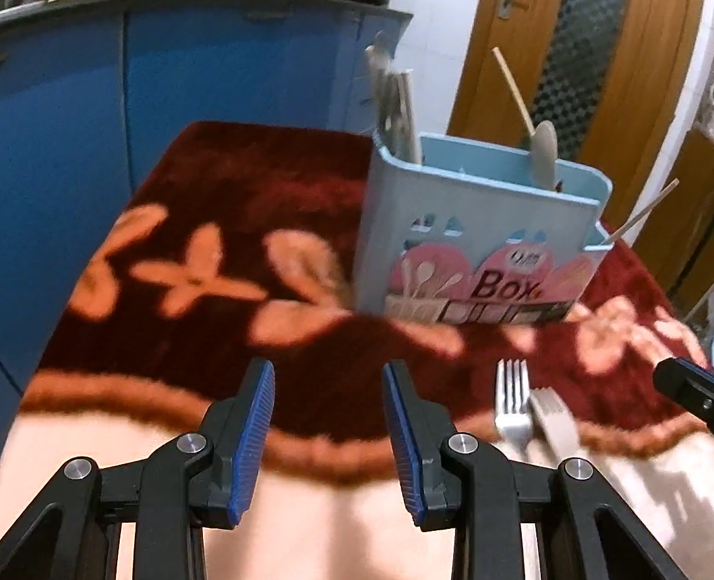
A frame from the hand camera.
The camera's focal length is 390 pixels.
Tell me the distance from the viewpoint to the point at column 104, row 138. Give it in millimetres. 506
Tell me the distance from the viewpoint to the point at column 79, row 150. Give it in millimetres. 469
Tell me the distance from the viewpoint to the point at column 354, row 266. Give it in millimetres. 293
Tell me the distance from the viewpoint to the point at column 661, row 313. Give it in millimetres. 345
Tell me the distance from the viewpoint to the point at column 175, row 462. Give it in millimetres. 71
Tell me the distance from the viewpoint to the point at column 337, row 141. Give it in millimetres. 471
